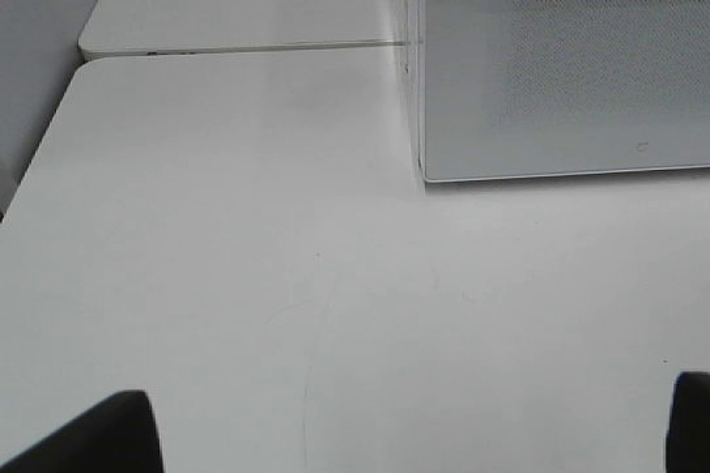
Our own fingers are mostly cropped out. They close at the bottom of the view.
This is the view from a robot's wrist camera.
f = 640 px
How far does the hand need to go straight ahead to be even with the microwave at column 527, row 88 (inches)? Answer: 15.3 in
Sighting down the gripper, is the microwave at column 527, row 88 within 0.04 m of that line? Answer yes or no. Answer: No
